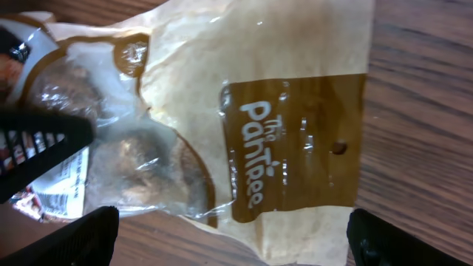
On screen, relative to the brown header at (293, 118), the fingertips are lower.
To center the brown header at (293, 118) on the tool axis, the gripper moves 3 centimetres right and 3 centimetres up.
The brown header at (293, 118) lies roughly 5 centimetres from the fingertips.
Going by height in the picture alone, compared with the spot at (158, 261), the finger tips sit higher.
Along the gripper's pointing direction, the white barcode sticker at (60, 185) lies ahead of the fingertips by 5 centimetres.
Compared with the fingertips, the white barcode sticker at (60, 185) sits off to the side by 11 centimetres left.
